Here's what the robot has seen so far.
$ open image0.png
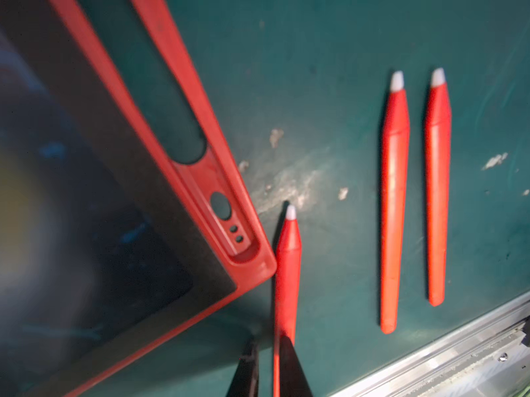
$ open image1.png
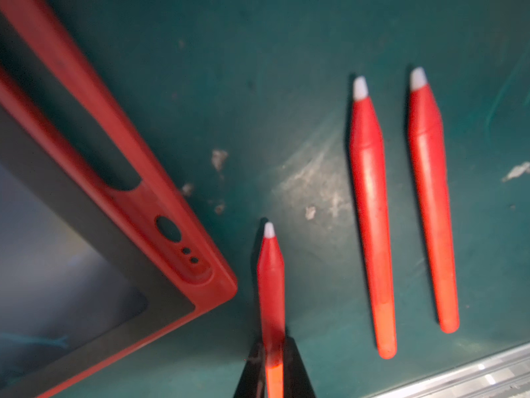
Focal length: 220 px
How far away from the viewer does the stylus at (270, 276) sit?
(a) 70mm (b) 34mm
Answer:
a
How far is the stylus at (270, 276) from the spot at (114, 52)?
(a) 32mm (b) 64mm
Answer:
b
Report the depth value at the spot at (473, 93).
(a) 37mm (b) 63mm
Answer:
b
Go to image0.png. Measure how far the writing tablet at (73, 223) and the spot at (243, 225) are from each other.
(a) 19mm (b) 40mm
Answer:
b
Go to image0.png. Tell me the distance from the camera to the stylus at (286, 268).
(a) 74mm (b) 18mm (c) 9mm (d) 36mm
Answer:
a
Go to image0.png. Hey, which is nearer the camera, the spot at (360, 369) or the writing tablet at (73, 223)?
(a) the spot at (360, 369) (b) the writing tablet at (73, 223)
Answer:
b
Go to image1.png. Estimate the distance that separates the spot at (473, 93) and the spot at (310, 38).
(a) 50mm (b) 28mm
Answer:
a
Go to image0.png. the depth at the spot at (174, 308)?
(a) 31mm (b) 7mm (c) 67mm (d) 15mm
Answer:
c
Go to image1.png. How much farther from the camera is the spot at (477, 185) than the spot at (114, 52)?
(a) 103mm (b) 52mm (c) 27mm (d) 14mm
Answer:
c
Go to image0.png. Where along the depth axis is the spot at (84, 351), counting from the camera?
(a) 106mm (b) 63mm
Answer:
b
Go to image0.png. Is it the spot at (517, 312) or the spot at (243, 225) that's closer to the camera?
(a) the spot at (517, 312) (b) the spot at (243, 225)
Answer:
b
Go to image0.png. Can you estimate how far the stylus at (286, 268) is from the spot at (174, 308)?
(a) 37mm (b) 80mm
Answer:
a
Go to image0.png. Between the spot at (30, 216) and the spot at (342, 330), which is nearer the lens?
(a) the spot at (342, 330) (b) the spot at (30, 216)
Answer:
b
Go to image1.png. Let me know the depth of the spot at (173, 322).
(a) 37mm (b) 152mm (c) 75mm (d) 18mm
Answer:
c
